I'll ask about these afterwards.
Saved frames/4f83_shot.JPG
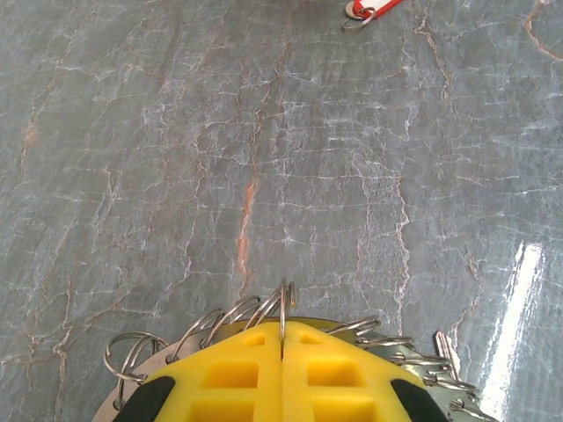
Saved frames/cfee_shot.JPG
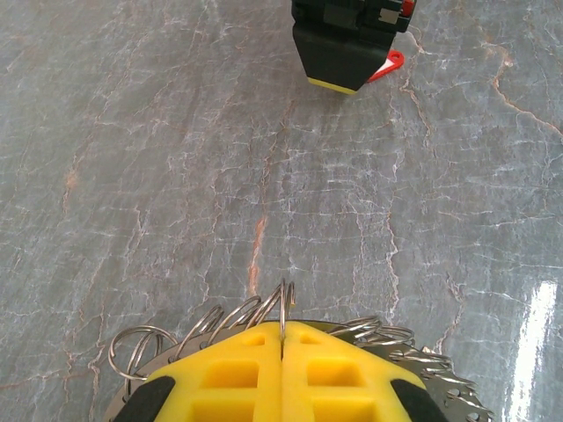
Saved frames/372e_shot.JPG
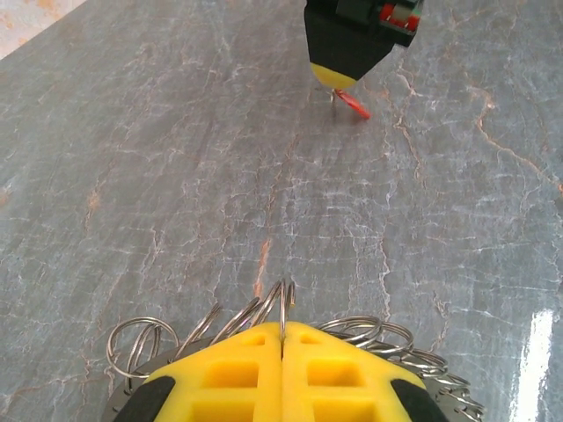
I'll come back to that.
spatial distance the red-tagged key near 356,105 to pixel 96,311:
27.6 cm
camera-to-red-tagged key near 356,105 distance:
32.1 cm
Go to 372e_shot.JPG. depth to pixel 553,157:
26.0 cm
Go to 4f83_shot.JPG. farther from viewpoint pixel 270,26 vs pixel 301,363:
Pixel 270,26
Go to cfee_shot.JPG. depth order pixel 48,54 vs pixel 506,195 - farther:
Pixel 48,54
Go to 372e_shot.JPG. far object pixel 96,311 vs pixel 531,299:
Pixel 96,311
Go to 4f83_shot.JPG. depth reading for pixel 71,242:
20.2 cm
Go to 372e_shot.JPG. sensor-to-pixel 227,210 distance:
28.0 cm
